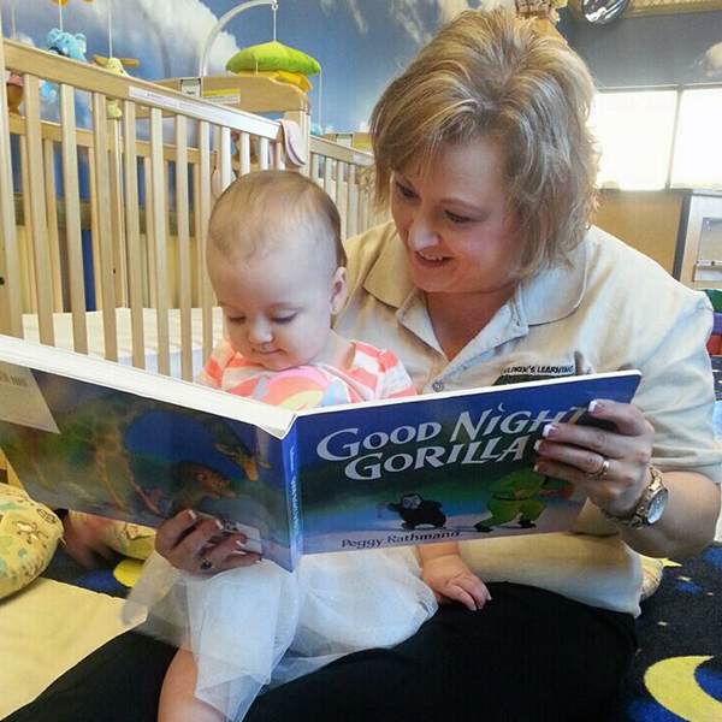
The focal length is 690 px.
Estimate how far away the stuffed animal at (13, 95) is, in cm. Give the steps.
Edge pixels: (14, 73), (14, 113)
Actual size: about 9.9 cm
Size in the image = 113 - 73 = 40 px
Distance = focal length * actual size / size in the image = 690 * 9.9 / 40 = 170.8 cm
